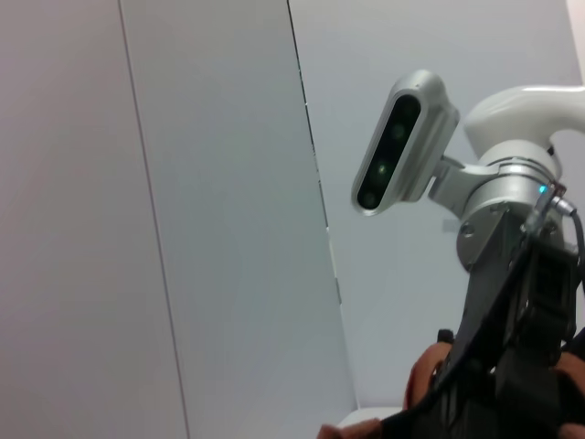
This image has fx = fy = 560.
(1) What is the distance between the camera and the surface at column 274, row 69?
1) 31.6 centimeters 2) 150.9 centimeters 3) 89.6 centimeters 4) 53.2 centimeters
Solution: 3
(2) Which of these two is further from the camera: the surface at column 402, row 297, the surface at column 239, row 343?
1) the surface at column 239, row 343 2) the surface at column 402, row 297
Solution: 2
(3) How much distance separates the camera from the surface at column 209, row 335?
1) 65.0 centimeters 2) 42.6 centimeters
Solution: 1
(4) depth from camera for the surface at column 207, row 144
1) 70.6 centimeters 2) 34.9 centimeters
Solution: 1
(5) From the surface at column 531, row 82, how far is the surface at column 268, row 397?
1) 30.6 centimeters 2) 57.5 centimeters
Solution: 2
